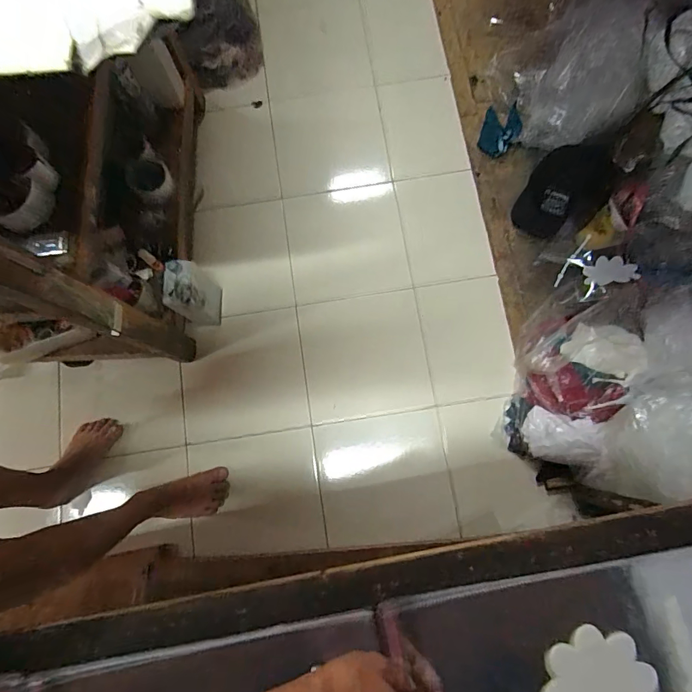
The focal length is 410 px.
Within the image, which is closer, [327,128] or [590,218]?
[590,218]

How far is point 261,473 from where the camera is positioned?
0.948 meters

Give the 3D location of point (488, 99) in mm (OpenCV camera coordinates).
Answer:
(388, -671, 1113)

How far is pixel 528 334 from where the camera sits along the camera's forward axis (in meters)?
0.992

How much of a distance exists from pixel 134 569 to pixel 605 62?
1.635m

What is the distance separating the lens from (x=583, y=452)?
0.856 metres

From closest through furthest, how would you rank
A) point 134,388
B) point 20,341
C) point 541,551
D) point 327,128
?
point 541,551 → point 20,341 → point 134,388 → point 327,128

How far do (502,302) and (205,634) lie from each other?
2.960 feet

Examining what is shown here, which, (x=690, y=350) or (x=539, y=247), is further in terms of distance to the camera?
(x=539, y=247)

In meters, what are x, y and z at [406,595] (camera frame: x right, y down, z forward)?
(0.068, 0.280, 0.459)

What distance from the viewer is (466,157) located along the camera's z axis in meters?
1.118

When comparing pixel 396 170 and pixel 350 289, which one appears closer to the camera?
pixel 350 289

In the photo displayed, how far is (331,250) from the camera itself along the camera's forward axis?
3.466ft

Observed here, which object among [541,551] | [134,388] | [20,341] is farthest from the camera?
[134,388]

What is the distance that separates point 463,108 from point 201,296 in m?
0.878

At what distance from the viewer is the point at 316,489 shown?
0.938m

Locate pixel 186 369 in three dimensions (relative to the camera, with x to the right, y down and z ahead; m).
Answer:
(-0.391, 0.058, 1.004)

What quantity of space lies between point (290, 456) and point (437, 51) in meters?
1.238

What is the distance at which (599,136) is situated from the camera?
3.391 feet

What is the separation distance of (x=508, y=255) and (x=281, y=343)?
2.033 ft

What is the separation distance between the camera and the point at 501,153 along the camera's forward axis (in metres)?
1.090

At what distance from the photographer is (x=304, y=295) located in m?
1.020

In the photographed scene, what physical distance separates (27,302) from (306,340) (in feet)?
1.897
